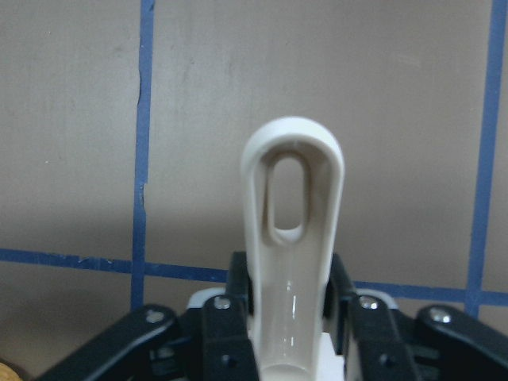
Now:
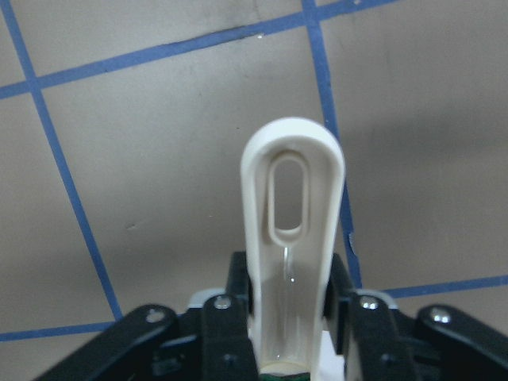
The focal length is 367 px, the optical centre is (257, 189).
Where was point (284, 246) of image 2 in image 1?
moved
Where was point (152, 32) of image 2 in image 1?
out of view
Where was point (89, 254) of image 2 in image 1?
out of view
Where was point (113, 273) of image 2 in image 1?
out of view
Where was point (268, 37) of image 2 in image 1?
out of view
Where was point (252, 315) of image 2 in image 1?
moved
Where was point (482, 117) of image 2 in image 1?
[306, 88]
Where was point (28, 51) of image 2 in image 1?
out of view
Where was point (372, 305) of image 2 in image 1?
on the gripper
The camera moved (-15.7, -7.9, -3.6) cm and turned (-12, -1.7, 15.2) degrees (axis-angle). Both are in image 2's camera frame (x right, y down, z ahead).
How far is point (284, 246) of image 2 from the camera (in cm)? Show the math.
In image 1: it moved, so can't triangulate
Estimated depth: about 14.6 cm
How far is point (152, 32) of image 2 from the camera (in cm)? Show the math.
In image 1: out of view, so can't triangulate
Estimated depth: about 29.3 cm
